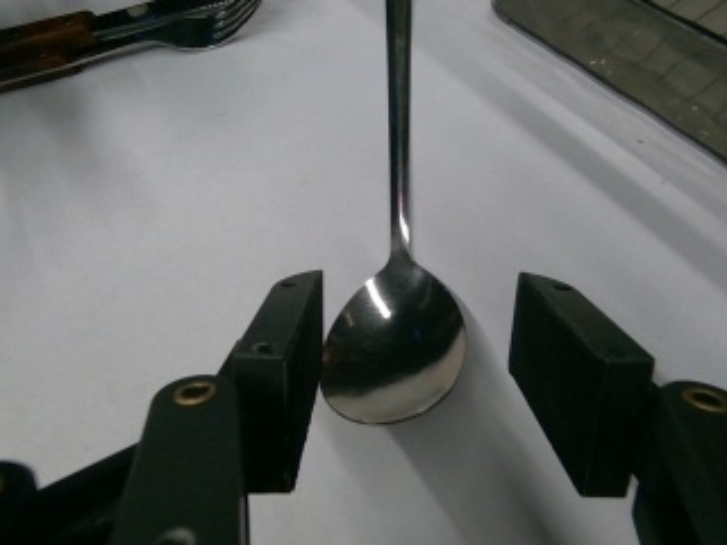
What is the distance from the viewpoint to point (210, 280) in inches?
6.13

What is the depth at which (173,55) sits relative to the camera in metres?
0.21

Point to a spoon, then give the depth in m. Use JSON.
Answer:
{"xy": [396, 341], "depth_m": 0.115}

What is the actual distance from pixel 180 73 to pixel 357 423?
0.546ft

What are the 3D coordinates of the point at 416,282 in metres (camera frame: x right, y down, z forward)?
(0.014, 0.003, 0.130)

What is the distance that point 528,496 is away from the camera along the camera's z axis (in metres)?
0.11

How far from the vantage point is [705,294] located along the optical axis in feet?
0.40

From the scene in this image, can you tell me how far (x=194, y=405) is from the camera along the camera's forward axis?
0.06 m

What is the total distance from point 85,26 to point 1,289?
0.405ft

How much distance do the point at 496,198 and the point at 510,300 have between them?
0.03 m

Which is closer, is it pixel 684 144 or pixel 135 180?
pixel 684 144

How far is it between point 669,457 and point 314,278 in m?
0.06

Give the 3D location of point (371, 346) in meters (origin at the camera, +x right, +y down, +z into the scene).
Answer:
(0.002, 0.017, 0.116)

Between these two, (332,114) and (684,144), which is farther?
(332,114)

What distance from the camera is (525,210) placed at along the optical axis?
0.14 meters

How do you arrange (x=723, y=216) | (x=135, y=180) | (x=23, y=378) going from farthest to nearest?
(x=135, y=180) → (x=23, y=378) → (x=723, y=216)

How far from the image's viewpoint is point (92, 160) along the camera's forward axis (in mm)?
194

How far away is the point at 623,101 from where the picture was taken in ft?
0.50
